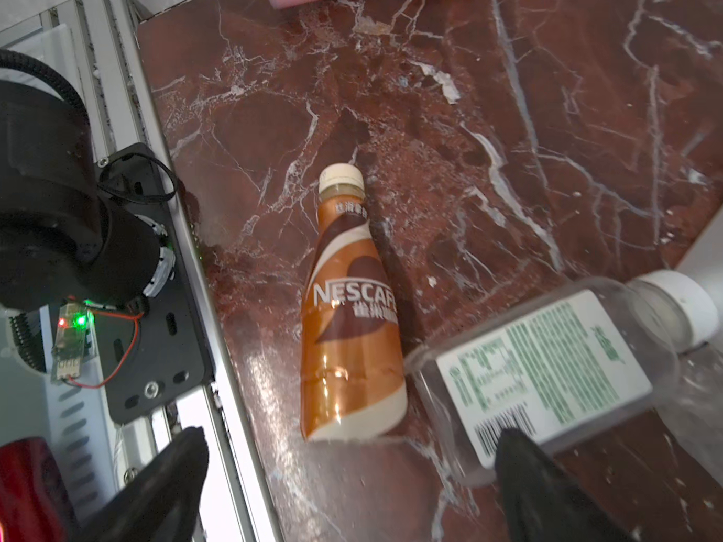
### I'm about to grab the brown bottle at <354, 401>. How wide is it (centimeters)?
5.2 cm

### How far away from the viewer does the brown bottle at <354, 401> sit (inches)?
6.6 in

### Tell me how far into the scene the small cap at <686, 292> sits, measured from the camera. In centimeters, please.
18.7 cm

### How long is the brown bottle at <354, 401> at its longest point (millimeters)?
158 mm

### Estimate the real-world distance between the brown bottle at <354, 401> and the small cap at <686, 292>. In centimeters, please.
18.3 cm

